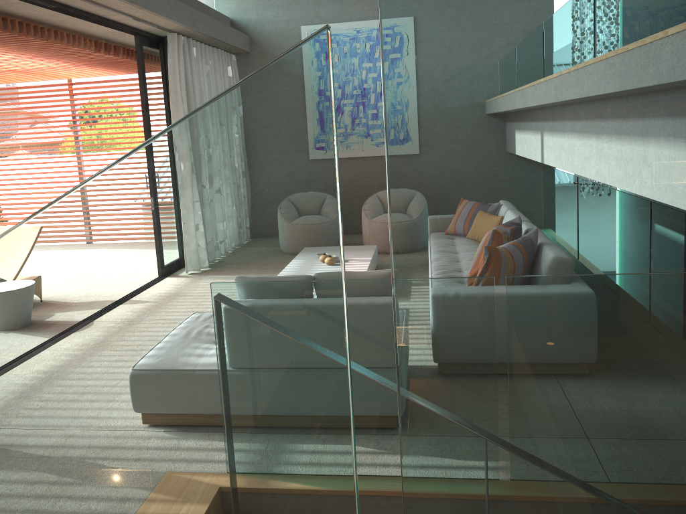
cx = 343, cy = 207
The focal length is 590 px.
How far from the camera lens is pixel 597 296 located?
0.52m

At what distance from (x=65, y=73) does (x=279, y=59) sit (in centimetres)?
965

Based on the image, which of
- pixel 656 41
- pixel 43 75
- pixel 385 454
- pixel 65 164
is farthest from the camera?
pixel 65 164

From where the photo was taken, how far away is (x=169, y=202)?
563mm

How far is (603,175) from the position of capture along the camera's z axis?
19.9 inches

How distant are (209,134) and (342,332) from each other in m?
0.22

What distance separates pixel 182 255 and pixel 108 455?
23 cm

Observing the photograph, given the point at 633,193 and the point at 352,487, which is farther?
the point at 352,487

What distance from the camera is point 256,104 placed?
1.77ft

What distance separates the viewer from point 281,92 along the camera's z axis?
534mm

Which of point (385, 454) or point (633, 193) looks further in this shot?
point (385, 454)

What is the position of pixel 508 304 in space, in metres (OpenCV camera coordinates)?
(0.15, 0.09, 0.53)

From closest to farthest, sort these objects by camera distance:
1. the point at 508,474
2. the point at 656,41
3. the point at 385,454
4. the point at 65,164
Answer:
the point at 656,41, the point at 508,474, the point at 385,454, the point at 65,164

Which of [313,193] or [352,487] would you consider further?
[352,487]

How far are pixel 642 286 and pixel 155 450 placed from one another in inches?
19.4

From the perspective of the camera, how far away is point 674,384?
1.71 ft

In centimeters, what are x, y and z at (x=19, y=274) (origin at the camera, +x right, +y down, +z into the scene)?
(-33, 7, 60)

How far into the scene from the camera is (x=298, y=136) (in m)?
0.54

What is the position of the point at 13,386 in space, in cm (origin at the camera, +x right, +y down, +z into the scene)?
(-34, 19, 61)

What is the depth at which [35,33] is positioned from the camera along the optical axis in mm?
6027

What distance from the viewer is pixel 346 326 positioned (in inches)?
22.0

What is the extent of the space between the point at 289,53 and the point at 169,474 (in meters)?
0.44

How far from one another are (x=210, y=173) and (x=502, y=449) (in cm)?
38
